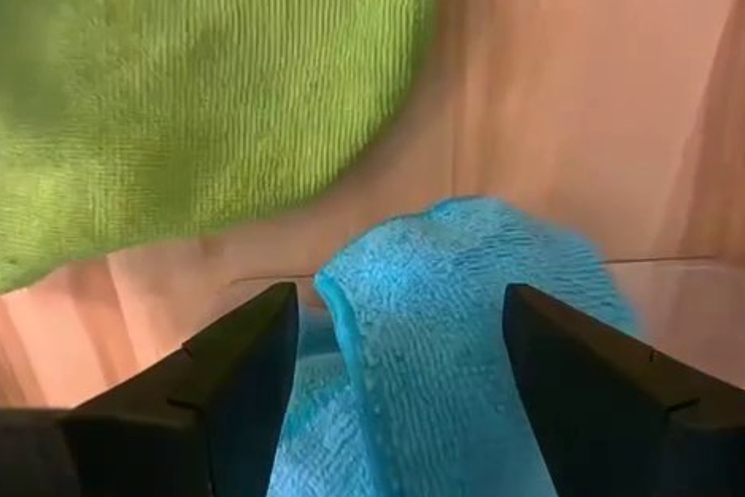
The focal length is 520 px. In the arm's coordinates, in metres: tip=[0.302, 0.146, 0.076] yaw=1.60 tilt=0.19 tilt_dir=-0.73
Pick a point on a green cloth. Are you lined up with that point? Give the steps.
Green cloth: at (126, 83)
Spot straight below the gripper: (414, 243)
Offset right in the picture ≈ -0.090 m
Offset up in the picture ≈ 0.033 m
Picture right, in the arm's axes = (cos(yaw), sin(yaw)) = (cos(1.60), sin(1.60)) = (-0.029, 1.000)
Picture up, in the arm's axes = (-sin(yaw), cos(yaw)) = (-1.000, -0.029)
Move = offset right × picture right + offset up × picture up = -0.090 × (-0.029, 1.000) + 0.033 × (-1.000, -0.029) = (-0.030, -0.091) m
Target = tip + move = (0.302, 0.146) + (-0.030, -0.091) = (0.272, 0.055) m
Length of the move = √((-0.030)² + (-0.091)²) = 0.096 m
Lined up (within 0.02 m)? 0.096 ≥ 0.02, so no
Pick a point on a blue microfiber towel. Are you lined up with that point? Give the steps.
Blue microfiber towel: at (409, 427)
Spot straight below the gripper: (414, 243)
Offset right in the picture ≈ 0.001 m
Offset up in the picture ≈ -0.026 m
Picture right, in the arm's axes = (cos(yaw), sin(yaw)) = (cos(1.60), sin(1.60)) = (-0.029, 1.000)
Picture up, in the arm's axes = (-sin(yaw), cos(yaw)) = (-1.000, -0.029)
Move = offset right × picture right + offset up × picture up = 0.001 × (-0.029, 1.000) + (-0.026) × (-1.000, -0.029) = (0.026, 0.002) m
Target = tip + move = (0.302, 0.146) + (0.026, 0.002) = (0.328, 0.148) m
Length of the move = √(0.026² + 0.002²) = 0.026 m
Lined up (within 0.02 m)? 0.026 ≥ 0.02, so no
